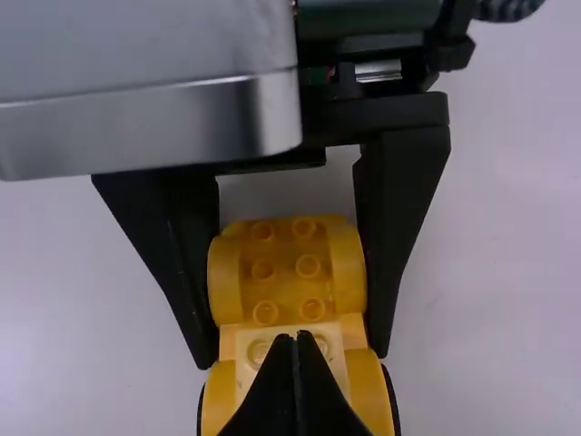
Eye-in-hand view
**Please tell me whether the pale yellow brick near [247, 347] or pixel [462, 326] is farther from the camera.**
pixel [462, 326]

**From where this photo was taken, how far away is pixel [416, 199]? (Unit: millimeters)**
~99 mm

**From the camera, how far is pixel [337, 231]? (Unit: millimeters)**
~113 mm

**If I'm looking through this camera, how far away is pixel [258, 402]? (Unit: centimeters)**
~6.0 cm

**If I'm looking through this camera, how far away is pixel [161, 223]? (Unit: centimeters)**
~10.3 cm

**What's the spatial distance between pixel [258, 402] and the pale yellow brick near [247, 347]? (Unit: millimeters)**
~47 mm

